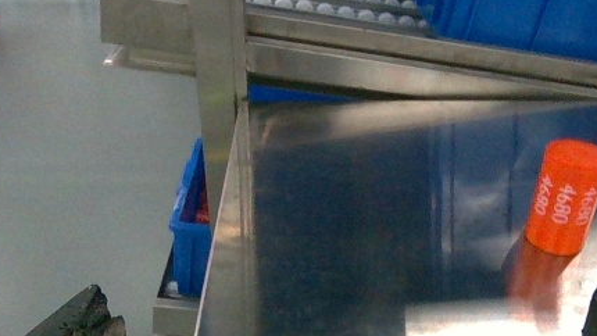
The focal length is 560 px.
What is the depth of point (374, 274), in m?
0.431
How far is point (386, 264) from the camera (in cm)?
44.1
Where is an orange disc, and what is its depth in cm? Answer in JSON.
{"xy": [575, 164], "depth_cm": 41.4}
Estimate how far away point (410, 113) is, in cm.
70.7
